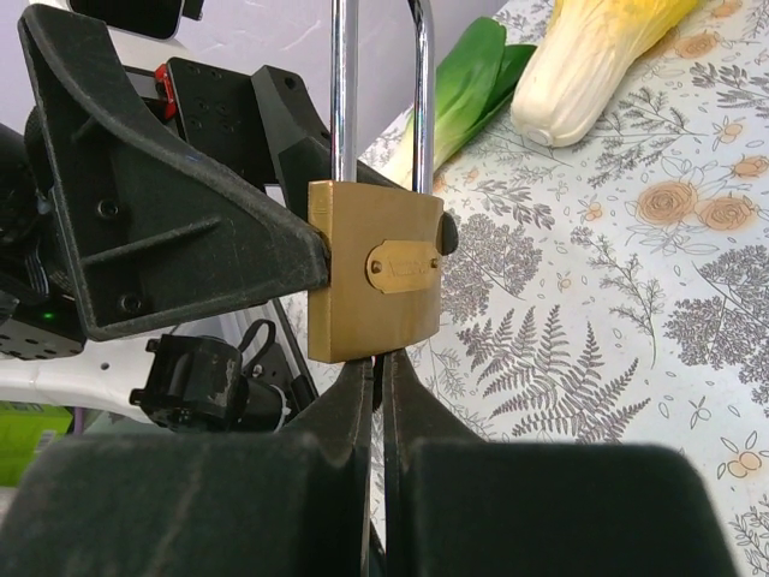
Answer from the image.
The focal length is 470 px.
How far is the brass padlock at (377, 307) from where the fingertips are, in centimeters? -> 2.8 cm
